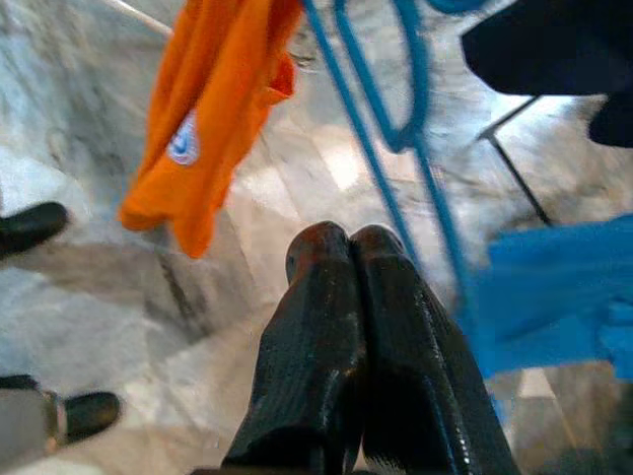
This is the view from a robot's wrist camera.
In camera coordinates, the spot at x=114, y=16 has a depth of 89.7 centimeters.
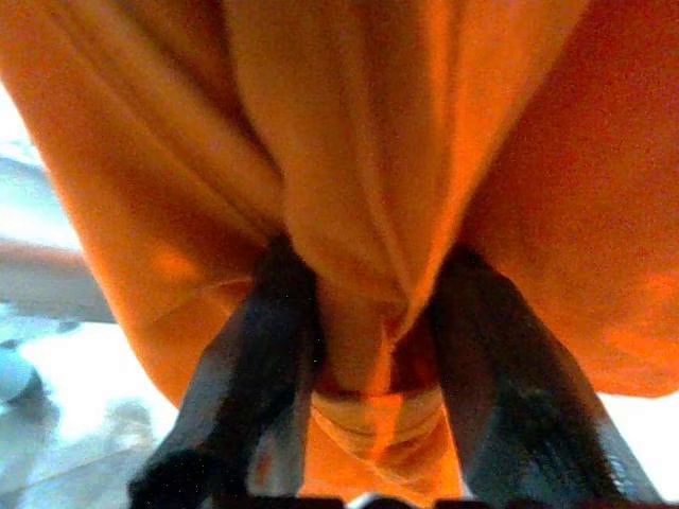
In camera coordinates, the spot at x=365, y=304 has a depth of 6.8 centimeters.
